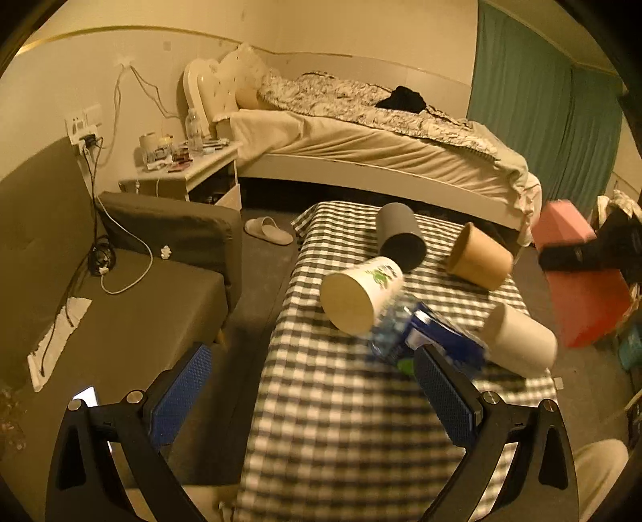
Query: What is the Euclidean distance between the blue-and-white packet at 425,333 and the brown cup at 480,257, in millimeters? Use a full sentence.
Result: The estimated distance from the brown cup at 480,257 to the blue-and-white packet at 425,333 is 185 millimeters.
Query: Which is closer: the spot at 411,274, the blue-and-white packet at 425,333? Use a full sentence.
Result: The spot at 411,274 and the blue-and-white packet at 425,333 differ in depth, and the closer of them is the blue-and-white packet at 425,333.
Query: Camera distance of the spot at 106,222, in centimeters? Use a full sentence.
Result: From where the picture was taken, the spot at 106,222 is about 59.6 centimeters away.
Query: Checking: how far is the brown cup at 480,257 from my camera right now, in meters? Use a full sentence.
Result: The camera is separated from the brown cup at 480,257 by 0.291 meters.
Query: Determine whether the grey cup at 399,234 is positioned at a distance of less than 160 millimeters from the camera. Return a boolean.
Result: false
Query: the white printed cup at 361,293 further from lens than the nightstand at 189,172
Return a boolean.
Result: false
